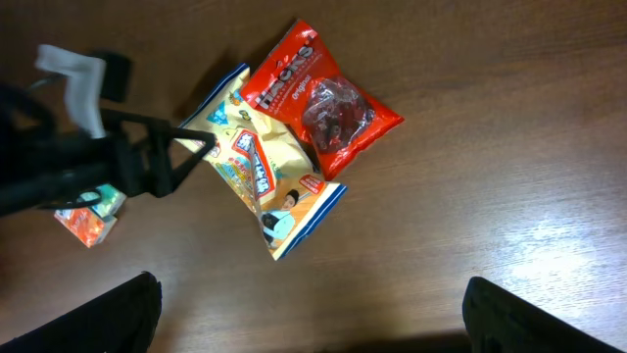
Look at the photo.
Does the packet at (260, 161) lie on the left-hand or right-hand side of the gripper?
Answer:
Relative to the end effector, the packet at (260, 161) falls on the left.
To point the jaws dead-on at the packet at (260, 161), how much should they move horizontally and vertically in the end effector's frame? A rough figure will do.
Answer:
The in-plane displacement from the gripper axis to the packet at (260, 161) amounts to 63 mm to the left and 72 mm down.
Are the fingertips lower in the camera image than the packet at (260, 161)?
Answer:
Yes.
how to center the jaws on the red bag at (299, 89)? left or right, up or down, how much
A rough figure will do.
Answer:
In its own frame, the gripper should go toward the red bag by 15 mm to the left and 10 mm up.
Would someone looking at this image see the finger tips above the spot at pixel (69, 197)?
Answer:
No.
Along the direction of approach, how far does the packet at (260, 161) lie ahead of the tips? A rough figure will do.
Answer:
The forward distance from the fingertips along the approach axis to the packet at (260, 161) is 282 mm.
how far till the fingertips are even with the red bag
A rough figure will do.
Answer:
Moving straight along its axis, the tool tip reaches the level of the red bag after 294 mm.
